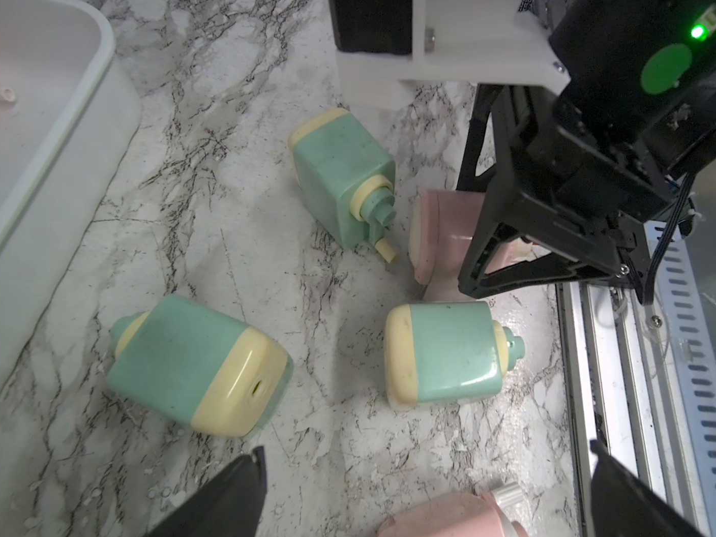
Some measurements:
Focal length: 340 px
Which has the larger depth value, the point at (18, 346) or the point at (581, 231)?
point at (18, 346)
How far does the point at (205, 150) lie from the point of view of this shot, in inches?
13.0
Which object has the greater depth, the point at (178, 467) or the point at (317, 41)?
point at (317, 41)
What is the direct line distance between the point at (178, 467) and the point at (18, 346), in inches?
5.2
